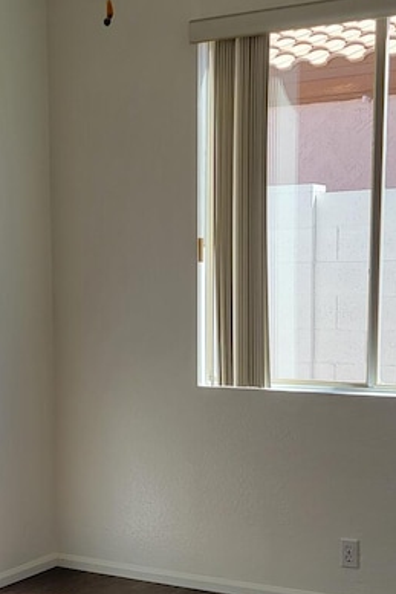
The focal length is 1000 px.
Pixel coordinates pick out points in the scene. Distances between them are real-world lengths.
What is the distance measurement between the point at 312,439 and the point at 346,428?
6.6 inches

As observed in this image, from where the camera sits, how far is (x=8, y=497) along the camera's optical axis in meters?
4.71

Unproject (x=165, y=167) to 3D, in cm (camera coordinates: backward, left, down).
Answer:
(-471, 15, -58)

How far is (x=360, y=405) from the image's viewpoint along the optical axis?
4.22m

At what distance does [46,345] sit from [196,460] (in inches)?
39.1

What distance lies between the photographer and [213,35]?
4.57m

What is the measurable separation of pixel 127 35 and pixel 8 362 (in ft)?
5.29

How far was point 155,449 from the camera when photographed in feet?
15.5

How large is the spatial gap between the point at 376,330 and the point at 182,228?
1.03 m

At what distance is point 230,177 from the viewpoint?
4541 mm

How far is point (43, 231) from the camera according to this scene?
5.02 metres

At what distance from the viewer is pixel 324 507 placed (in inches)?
169

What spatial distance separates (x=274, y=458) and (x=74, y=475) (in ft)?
3.74

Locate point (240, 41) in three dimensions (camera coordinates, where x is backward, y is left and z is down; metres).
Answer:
(-4.54, -0.18, -1.09)

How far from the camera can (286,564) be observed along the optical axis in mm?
4373

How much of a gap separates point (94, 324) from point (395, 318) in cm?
151

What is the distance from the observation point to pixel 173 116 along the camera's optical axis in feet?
15.4

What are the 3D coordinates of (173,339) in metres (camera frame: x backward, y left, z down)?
(-4.69, 0.12, 0.20)
